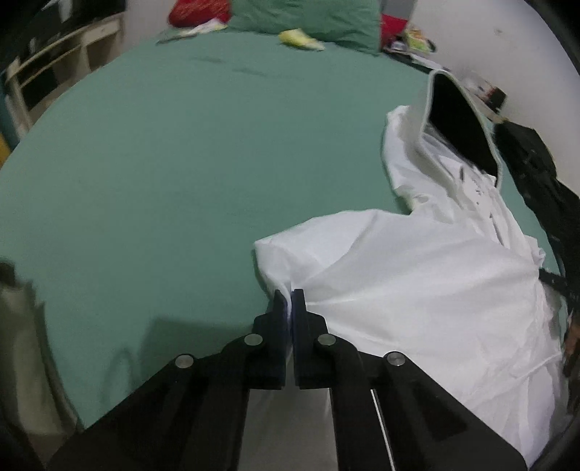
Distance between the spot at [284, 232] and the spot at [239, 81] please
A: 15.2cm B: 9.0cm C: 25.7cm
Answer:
C
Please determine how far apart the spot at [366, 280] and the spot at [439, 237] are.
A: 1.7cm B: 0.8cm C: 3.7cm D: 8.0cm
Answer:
D
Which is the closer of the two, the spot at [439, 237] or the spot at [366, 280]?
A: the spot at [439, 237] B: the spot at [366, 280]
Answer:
B
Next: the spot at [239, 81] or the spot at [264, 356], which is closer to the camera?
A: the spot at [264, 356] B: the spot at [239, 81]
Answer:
A
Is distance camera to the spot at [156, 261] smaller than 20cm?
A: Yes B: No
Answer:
A
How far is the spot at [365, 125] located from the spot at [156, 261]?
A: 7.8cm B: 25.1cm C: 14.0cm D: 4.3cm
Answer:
B
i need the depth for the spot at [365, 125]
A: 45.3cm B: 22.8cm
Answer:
B
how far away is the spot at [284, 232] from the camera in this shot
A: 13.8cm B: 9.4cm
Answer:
A
